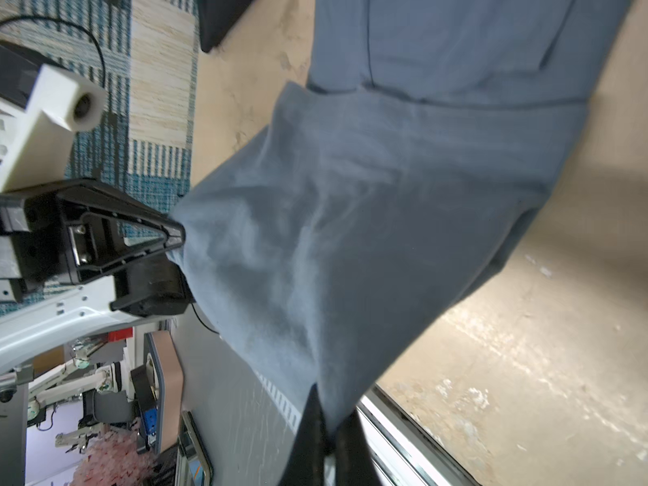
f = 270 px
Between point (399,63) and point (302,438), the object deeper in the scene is point (399,63).
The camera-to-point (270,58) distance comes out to 14 inches.
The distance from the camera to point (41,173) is 8 inches.
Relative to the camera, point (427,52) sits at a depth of 7 inches.
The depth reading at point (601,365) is 5 inches.
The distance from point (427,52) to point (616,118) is 4 inches.
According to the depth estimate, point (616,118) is 5 inches from the camera.
